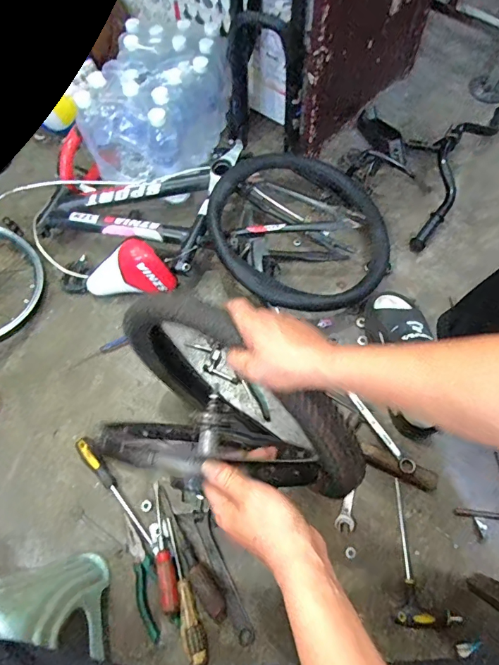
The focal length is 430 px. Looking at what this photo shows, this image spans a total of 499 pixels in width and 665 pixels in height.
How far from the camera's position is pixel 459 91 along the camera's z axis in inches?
43.53

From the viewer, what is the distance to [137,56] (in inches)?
34.71

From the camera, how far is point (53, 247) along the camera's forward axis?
0.958 m

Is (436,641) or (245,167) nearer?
(436,641)

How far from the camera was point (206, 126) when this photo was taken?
0.999 meters

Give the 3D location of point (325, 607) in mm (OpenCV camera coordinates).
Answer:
(60, 216, 335)

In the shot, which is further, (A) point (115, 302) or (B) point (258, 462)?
(A) point (115, 302)

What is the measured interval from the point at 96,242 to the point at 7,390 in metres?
0.360

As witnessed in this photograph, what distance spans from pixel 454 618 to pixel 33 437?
75.4 cm

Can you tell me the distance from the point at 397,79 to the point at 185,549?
117.8cm

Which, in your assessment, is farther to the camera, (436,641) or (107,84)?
(107,84)

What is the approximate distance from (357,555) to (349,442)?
12.43 inches

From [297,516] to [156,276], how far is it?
56.9cm

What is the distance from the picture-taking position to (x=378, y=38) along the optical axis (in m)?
0.958

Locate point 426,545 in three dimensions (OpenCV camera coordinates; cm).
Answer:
(28.5, 34.3, 68.9)

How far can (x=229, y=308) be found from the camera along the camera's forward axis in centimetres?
48.5

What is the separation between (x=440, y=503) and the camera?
0.718m

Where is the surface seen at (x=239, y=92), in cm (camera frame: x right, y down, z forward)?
(-2.3, -54.5, 97.2)

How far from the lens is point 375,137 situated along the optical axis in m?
1.070

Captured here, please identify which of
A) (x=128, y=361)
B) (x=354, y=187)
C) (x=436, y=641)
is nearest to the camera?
(x=436, y=641)

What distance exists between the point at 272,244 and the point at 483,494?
0.634m

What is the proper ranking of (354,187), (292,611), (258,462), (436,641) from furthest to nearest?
(354,187), (436,641), (258,462), (292,611)

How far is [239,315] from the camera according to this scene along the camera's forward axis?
46.6 centimetres
